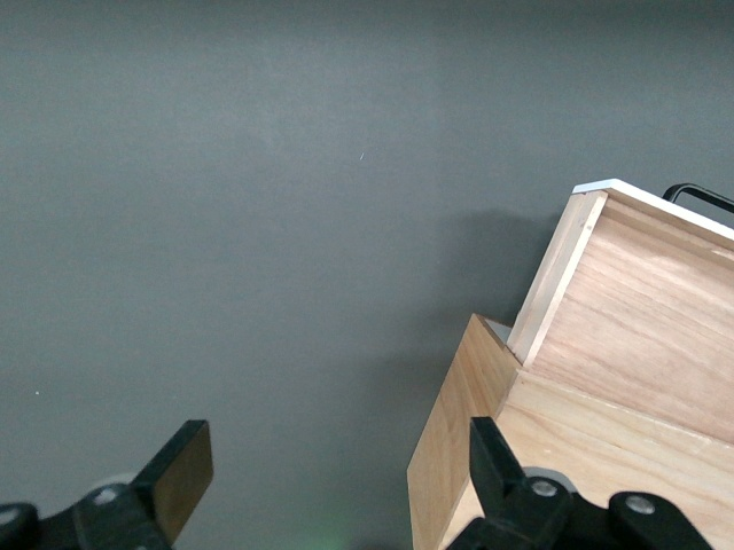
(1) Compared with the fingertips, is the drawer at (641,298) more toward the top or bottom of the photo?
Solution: top
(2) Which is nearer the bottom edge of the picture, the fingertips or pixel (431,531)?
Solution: pixel (431,531)
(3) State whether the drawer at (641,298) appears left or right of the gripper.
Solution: right
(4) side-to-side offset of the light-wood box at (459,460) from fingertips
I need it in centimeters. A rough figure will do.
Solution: right 10 cm
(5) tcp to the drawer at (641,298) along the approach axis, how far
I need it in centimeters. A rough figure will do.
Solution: around 32 cm
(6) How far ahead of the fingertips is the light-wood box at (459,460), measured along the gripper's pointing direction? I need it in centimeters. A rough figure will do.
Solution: around 29 cm
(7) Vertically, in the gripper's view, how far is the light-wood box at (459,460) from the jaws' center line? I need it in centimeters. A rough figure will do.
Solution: down 15 cm
